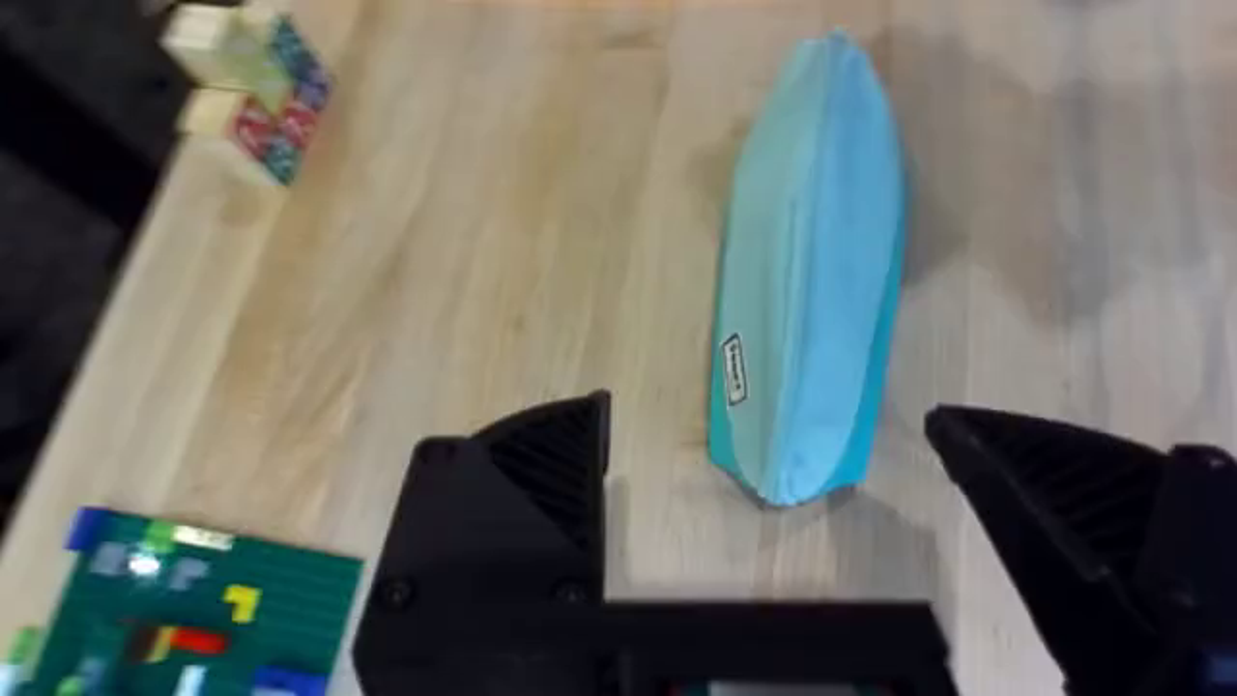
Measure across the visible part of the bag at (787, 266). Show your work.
True size ≈ 8.9 cm
Opposite edges: (719, 259), (900, 279)
Size in pixels = √((900 - 719)² + (279 - 259)²) = 182 px
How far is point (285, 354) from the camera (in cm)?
42.4
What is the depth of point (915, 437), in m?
0.354
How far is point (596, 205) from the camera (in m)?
0.424
